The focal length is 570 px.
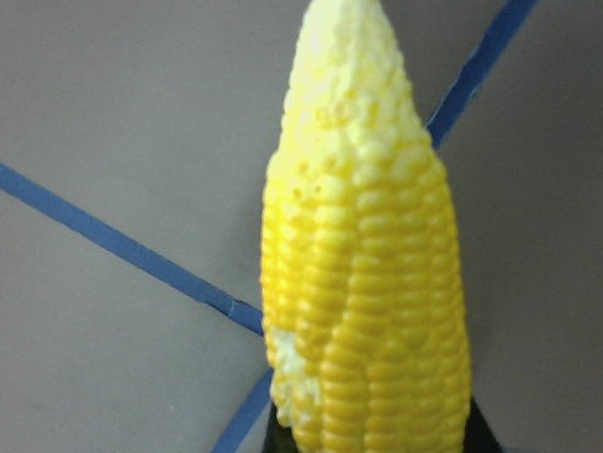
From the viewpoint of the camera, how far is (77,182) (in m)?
0.241

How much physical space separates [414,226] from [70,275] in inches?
7.38

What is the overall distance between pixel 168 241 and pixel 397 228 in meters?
0.155

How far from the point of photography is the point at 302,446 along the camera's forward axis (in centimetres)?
12.4

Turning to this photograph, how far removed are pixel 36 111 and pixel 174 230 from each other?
0.072 metres

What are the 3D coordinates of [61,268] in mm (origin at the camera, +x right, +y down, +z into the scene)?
(-103, 18, 251)

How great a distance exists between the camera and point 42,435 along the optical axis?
0.898ft

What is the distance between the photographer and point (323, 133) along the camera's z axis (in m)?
0.111

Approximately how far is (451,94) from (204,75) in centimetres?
9.8

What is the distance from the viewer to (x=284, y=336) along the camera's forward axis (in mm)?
123

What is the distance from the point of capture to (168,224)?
0.244 meters

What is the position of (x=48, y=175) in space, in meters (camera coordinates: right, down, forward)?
(-0.104, -0.021, 0.241)

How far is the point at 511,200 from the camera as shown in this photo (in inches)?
9.14

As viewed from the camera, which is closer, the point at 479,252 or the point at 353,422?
the point at 353,422

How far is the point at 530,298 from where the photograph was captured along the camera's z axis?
24.2 centimetres

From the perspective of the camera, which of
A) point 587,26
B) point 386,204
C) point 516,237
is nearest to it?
point 386,204

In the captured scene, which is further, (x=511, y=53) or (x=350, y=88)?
(x=511, y=53)

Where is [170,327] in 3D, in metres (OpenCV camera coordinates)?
(-0.058, 0.045, 0.256)

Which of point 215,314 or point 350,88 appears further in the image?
point 215,314

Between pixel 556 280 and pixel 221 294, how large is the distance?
144 mm

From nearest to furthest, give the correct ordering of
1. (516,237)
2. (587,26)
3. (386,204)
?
1. (386,204)
2. (587,26)
3. (516,237)

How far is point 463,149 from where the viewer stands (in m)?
0.228

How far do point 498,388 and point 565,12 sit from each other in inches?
6.28
